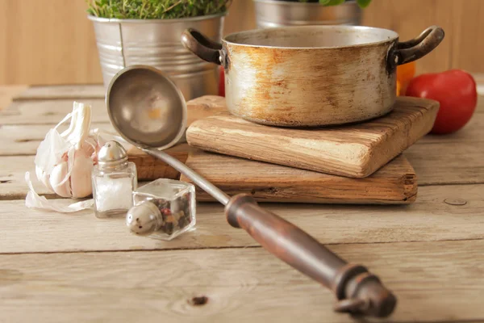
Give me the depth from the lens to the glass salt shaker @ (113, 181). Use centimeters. It's about 73.7 centimeters away.
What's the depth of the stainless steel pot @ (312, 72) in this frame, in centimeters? It's roughly 75.5 centimeters from the lens.
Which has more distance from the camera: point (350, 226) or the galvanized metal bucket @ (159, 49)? Farther: the galvanized metal bucket @ (159, 49)
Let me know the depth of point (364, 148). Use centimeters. Estimated at 73.0 centimeters.
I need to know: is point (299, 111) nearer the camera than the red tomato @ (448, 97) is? Yes.
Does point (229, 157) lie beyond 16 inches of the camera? Yes.
